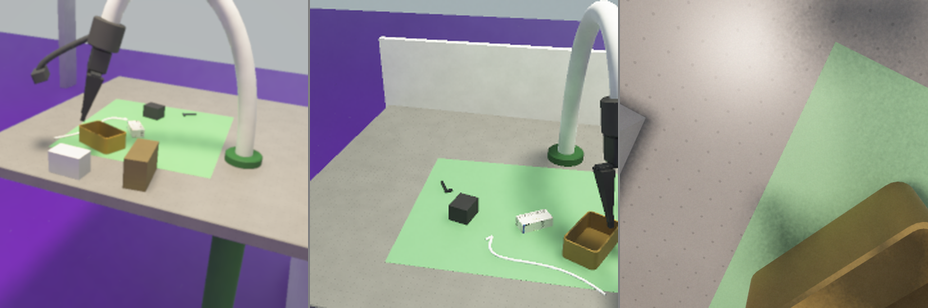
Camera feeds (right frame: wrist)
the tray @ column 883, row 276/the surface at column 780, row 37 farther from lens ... the tray @ column 883, row 276
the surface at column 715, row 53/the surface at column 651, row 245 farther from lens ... the surface at column 651, row 245
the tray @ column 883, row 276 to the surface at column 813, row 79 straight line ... 121 mm
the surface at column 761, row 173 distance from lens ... 183 mm
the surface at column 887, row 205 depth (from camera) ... 163 mm
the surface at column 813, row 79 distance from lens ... 164 mm
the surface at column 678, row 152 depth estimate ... 182 mm
